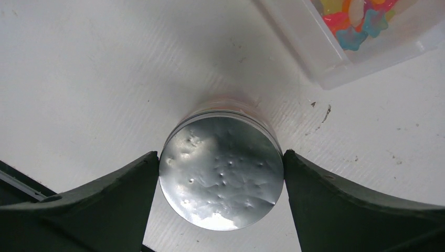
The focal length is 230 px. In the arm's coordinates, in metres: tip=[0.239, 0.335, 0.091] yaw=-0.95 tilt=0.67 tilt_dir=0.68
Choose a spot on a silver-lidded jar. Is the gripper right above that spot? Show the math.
Silver-lidded jar: at (220, 183)
Where the gripper would land: (220, 155)
Error right in the image ≈ 0.000 m
Error up in the image ≈ -0.015 m
Image right, in the arm's axes = (cos(yaw), sin(yaw)) = (cos(-0.95), sin(-0.95)) = (0.582, -0.813)
Image up, in the arm's axes = (-sin(yaw), cos(yaw)) = (0.813, 0.582)
Move = error right × image right + error up × image up = 0.000 × (0.582, -0.813) + (-0.015) × (0.813, 0.582) = (-0.012, -0.009) m
Goal = tip + move = (0.239, 0.335) + (-0.012, -0.009) = (0.227, 0.326) m
Distance to move = √((-0.012)² + (-0.009)²) = 0.015 m
Lined up (within 0.02 m)? 0.015 < 0.02, so yes
